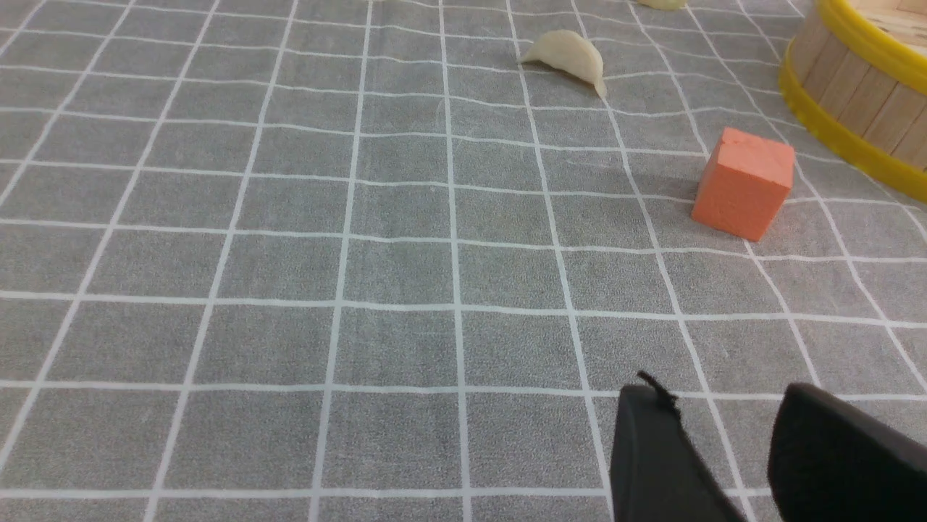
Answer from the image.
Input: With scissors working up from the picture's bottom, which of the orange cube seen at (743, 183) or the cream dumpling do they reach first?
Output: The orange cube
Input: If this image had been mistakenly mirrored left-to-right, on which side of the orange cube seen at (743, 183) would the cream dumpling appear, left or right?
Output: Right
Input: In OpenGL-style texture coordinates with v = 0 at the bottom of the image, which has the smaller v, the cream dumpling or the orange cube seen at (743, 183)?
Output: The orange cube
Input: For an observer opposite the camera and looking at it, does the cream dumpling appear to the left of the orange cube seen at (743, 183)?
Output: No
